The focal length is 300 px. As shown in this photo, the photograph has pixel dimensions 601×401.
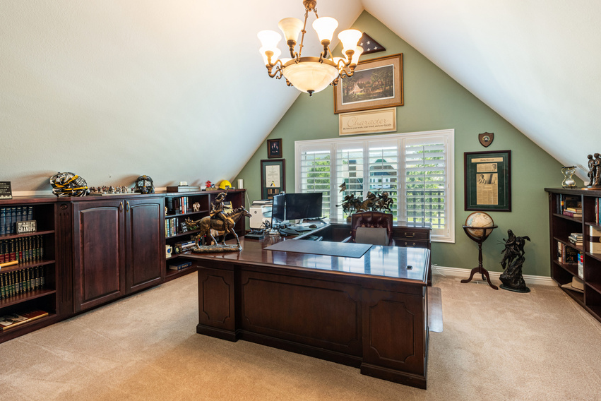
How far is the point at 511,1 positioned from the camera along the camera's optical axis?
1938mm

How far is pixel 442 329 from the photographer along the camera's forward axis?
2860 mm

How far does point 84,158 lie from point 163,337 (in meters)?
2.19

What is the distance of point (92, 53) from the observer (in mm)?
2649

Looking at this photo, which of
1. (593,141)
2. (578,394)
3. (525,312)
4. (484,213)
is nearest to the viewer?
(578,394)

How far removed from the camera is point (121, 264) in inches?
152

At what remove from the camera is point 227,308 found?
280 cm

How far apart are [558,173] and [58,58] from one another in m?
5.68

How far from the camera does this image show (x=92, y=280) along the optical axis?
139 inches

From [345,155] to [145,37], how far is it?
3205mm

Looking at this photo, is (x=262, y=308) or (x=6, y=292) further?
(x=6, y=292)

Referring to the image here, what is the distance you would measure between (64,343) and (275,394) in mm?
2126

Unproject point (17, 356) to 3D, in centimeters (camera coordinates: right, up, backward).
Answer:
(-236, -130, -269)

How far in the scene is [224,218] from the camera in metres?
2.83

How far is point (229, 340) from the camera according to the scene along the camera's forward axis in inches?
110

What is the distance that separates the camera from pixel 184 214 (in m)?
4.91

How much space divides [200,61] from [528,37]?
10.4 feet

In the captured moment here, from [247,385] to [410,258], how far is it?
154 centimetres

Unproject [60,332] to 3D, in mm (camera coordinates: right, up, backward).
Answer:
(-2336, -1280, -3110)

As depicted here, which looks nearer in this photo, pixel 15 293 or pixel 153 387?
pixel 153 387

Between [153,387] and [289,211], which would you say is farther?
[289,211]

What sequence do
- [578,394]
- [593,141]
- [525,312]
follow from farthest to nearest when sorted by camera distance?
[525,312]
[593,141]
[578,394]

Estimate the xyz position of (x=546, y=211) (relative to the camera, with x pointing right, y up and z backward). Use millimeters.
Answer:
(3382, -146, -3915)
